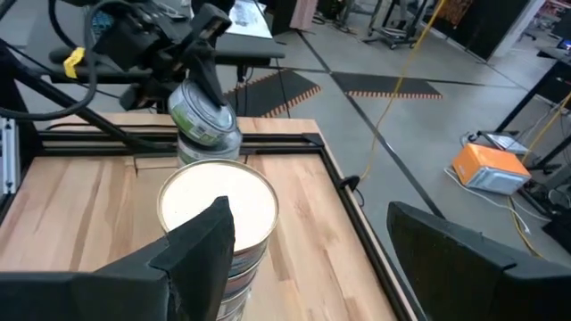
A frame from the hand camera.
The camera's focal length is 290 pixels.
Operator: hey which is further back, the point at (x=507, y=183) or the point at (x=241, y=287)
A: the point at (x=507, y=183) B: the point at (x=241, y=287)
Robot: A: the point at (x=507, y=183)
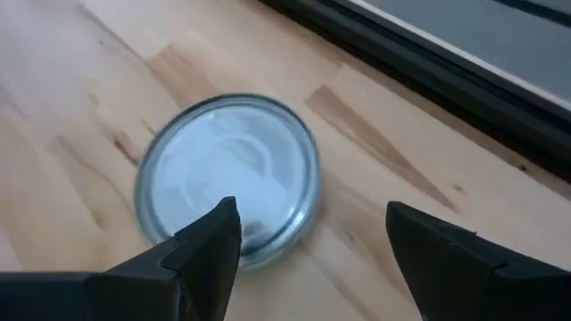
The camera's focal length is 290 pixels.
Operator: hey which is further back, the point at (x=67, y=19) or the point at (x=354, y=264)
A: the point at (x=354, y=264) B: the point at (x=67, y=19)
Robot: B: the point at (x=67, y=19)
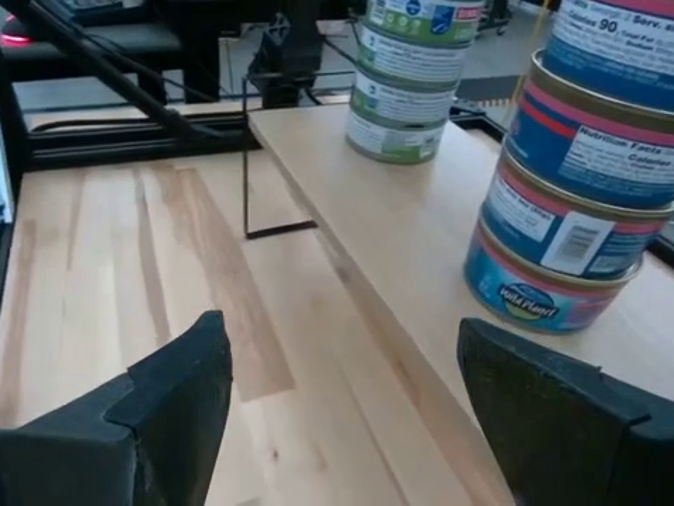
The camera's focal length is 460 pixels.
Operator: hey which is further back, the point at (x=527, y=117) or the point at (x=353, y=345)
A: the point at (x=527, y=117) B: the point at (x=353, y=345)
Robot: B: the point at (x=353, y=345)
